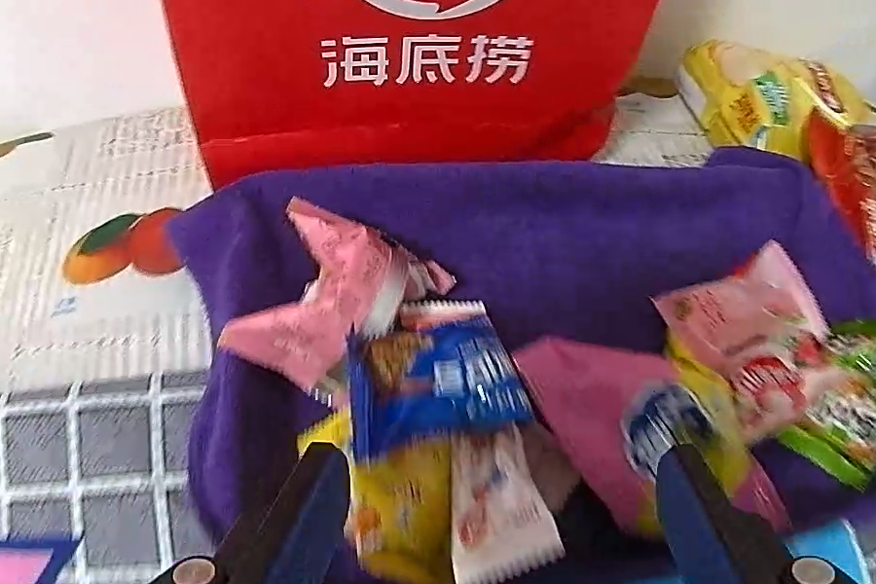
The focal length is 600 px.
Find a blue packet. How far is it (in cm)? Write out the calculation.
Pixel: (440, 379)
Opposite edges: (350, 401), (511, 361)
Size in pixels = sqrt((511 - 350)^2 + (401 - 361)^2) = 166 px
Physical size ≈ 5.7 cm
Distance = focal length * physical size / size in pixels = 600 * 5.7 / 166 = 20.6 cm
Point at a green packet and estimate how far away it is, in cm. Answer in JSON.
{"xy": [840, 431], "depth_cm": 25.2}
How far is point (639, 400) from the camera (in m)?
0.20
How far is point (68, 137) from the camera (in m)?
0.31
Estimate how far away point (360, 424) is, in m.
0.19
